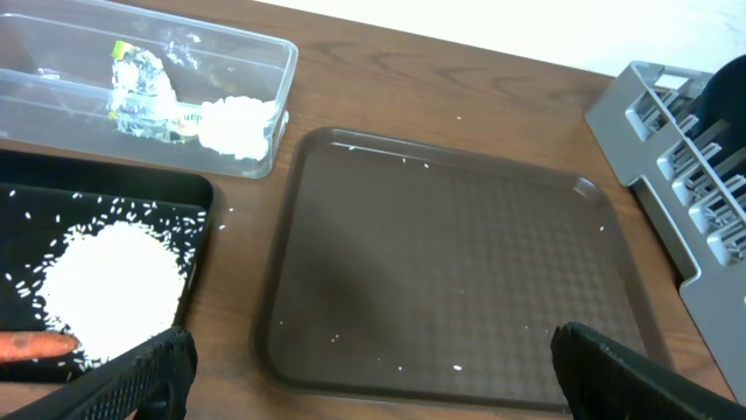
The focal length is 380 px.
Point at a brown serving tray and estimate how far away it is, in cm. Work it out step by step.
Pixel: (451, 250)
Opposite edges: (273, 251), (653, 315)
Apparent size = sqrt((653 - 273)**2 + (315 - 251)**2) = 385 px
True size ~ 41.7 cm
Depth = focal length * true size / apparent size = 380 * 41.7 / 385 = 41.2 cm
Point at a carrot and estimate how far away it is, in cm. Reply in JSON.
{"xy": [25, 345], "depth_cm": 27.2}
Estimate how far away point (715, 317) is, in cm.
41.0
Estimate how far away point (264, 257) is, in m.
0.367
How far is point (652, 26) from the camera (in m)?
0.637
